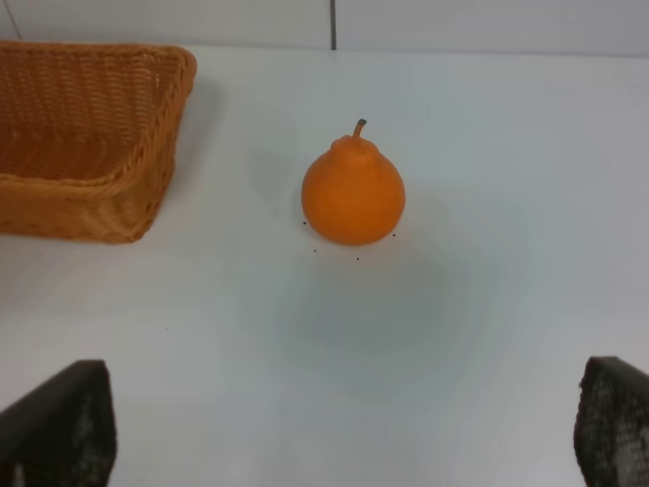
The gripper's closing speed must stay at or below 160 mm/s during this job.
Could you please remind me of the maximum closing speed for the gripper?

The maximum closing speed is 160 mm/s.

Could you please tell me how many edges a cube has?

A cube has 12 edges.

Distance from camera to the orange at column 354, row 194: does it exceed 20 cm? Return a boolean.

true

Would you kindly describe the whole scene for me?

A round orange fruit-like object with a short stem sits on a pale, smooth surface. A brown woven basket is partly in view at the upper left, and two dark gripper fingers show at the lower left and lower right edges.

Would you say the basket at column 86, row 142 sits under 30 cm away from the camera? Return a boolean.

false

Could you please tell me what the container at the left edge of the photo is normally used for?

Holding or carrying things

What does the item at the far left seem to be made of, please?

Woven brown wicker or rattan-like material

